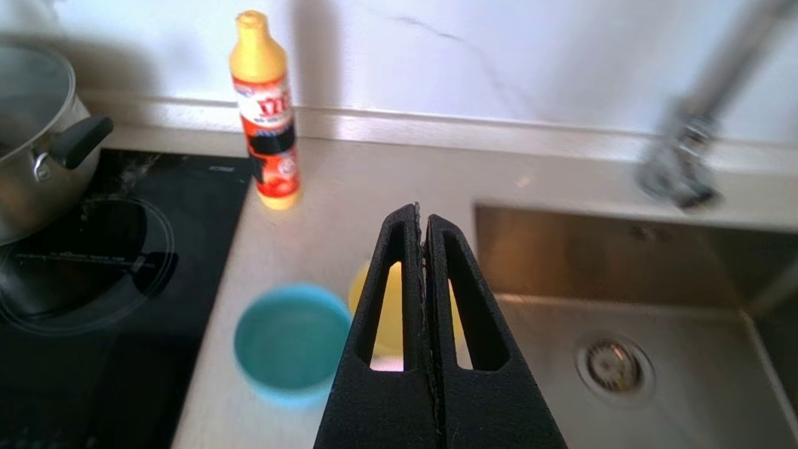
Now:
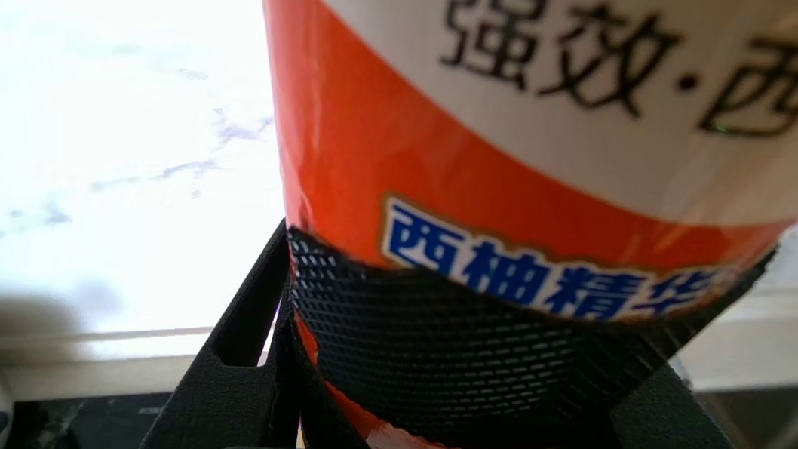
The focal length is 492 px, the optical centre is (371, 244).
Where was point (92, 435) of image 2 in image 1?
[169, 180]
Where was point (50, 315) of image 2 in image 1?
[136, 70]
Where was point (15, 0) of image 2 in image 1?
out of view
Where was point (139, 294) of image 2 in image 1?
[220, 57]
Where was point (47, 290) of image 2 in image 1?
[137, 40]
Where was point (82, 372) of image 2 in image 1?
[157, 134]
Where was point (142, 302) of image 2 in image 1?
[222, 67]
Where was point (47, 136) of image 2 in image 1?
out of view
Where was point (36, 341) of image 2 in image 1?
[117, 98]
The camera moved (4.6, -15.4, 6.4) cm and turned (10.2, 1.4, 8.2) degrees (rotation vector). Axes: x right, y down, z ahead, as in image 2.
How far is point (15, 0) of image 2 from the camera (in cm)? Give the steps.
Match in image 1: out of view, so can't triangulate
Estimated depth ~ 35.4 cm
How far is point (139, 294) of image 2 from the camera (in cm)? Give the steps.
Match in image 1: (220, 57)
Lens distortion: small
Corrected for the turn = (220, 57) rotated by (-10.2, -1.4, -8.2) degrees = (196, 173)
Parallax in y = 173 - 294 = -121 px
Pixels from centre = 173 - 244 = -71 px
Depth = (focal length * move down - pixels from centre * move ahead) / parallax = (492 * (-15.4) - (-71) * 6.4) / (-121) = (-7576.8 - (-454.4)) / (-121) = -7122.4 / (-121) = 58.9 cm
